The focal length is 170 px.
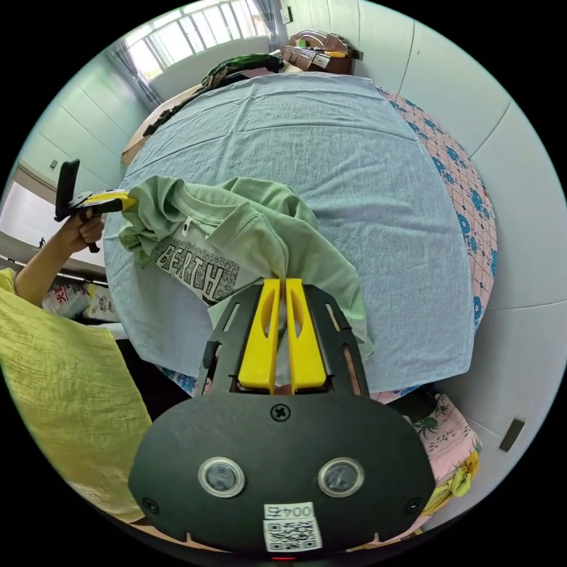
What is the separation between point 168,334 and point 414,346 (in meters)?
0.57

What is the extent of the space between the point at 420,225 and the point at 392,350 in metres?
0.30

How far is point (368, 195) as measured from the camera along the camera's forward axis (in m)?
0.32

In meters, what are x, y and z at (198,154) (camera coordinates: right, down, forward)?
(-0.280, -0.450, 0.406)

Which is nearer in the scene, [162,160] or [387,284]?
[387,284]

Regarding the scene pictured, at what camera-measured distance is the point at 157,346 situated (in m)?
0.35

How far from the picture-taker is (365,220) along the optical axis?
31.6 centimetres

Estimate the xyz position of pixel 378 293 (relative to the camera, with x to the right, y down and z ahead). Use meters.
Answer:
(0.193, 0.010, 0.298)

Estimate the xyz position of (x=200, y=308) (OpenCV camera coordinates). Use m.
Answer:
(-0.179, 0.043, 0.339)

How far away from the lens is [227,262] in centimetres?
26.0

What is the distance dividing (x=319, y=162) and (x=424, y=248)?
1.098 ft

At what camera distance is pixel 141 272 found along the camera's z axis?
1.230 feet

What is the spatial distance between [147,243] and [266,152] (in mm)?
401

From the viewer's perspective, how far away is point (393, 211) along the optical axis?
30.9 centimetres

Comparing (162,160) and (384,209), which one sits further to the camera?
(162,160)

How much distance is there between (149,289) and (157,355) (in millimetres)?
177

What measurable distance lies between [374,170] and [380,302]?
340mm

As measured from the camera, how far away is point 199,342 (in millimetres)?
334

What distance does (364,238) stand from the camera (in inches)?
12.35

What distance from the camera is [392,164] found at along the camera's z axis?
0.32m
